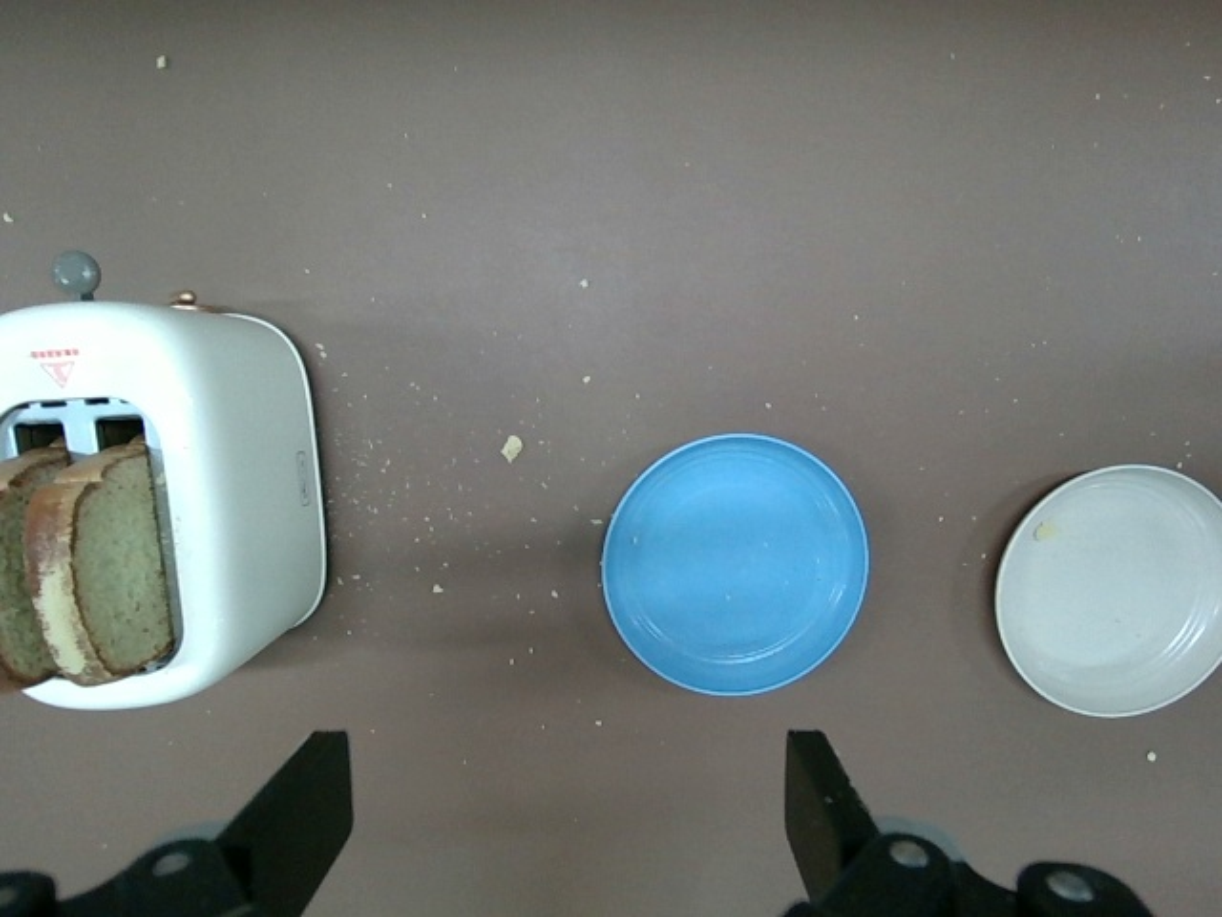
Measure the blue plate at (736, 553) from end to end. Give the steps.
Actual span ≈ 19.7 cm
Edge pixels: (604, 564), (867, 564)
Span in pixels = 867 - 604 = 263 px
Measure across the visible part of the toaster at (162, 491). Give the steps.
Actual span ≈ 21.2 cm
Edge pixels: (144, 304), (183, 695)
Span in pixels = √((183 - 144)² + (695 - 304)²) = 393 px
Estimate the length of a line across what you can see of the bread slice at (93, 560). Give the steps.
Actual span ≈ 10.3 cm
Edge pixels: (79, 461), (111, 679)
Span in pixels = √((111 - 79)² + (679 - 461)²) = 220 px
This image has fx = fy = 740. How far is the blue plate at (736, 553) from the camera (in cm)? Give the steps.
Distance = focal length × actual span / span in pixels = 740 × 19.7 / 263 = 55.4 cm
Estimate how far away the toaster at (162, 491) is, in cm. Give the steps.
Distance = focal length × actual span / span in pixels = 740 × 21.2 / 393 = 39.9 cm
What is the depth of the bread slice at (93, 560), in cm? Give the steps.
Distance = focal length × actual span / span in pixels = 740 × 10.3 / 220 = 34.6 cm
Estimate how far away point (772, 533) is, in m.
0.562
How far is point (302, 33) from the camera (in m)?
0.514
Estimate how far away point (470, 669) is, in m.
0.571
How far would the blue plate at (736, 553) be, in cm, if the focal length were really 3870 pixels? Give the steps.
Distance = focal length × actual span / span in pixels = 3870 × 19.7 / 263 = 289.9 cm
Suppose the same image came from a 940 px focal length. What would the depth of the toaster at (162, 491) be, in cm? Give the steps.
Distance = focal length × actual span / span in pixels = 940 × 21.2 / 393 = 50.7 cm
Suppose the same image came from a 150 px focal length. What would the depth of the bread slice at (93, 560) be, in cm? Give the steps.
Distance = focal length × actual span / span in pixels = 150 × 10.3 / 220 = 7.0 cm
